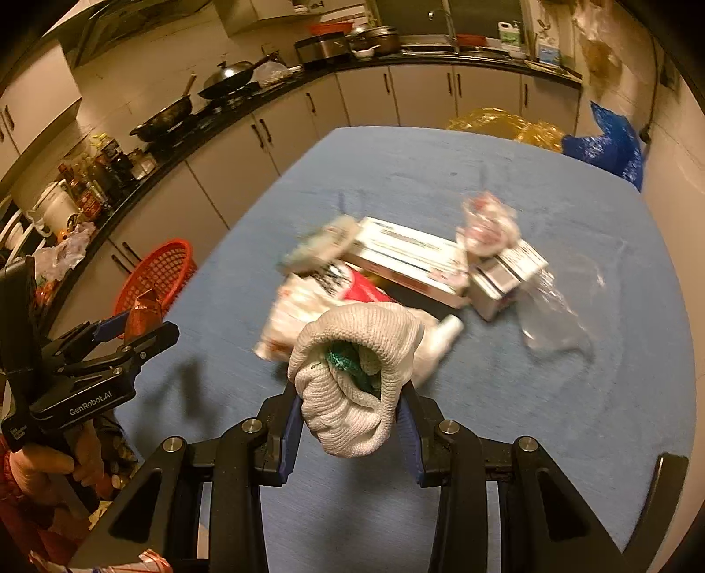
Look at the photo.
Of the surface at (406,481) and the surface at (473,320), which sits deeper in the scene?
Options: the surface at (406,481) | the surface at (473,320)

the surface at (473,320)

Looking at this photo, what's the depth of the balled white glove at (353,375)?
Options: 0.011 metres | 0.024 metres | 0.048 metres | 0.099 metres

0.099 metres

What's the distance between the balled white glove at (353,375) and the surface at (386,404)?

0.017 metres

please estimate depth for the surface at (405,236)
Options: 0.475 metres | 1.989 metres | 0.972 metres | 0.232 metres

0.232 metres

please estimate depth for the surface at (386,404)
Options: 0.097 metres | 0.282 metres | 0.165 metres

0.097 metres

